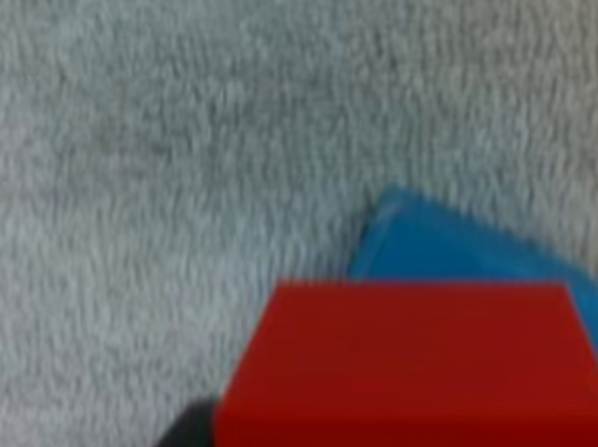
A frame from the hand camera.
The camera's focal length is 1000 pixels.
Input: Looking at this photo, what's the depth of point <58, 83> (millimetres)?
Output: 183 millimetres
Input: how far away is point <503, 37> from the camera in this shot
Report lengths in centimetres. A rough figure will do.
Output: 17 centimetres
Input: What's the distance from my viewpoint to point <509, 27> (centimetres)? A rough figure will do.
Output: 17 centimetres
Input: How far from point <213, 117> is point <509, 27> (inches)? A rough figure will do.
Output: 2 inches
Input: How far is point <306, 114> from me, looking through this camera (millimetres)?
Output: 179 millimetres
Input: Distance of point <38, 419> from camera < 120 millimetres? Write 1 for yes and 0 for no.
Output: 0
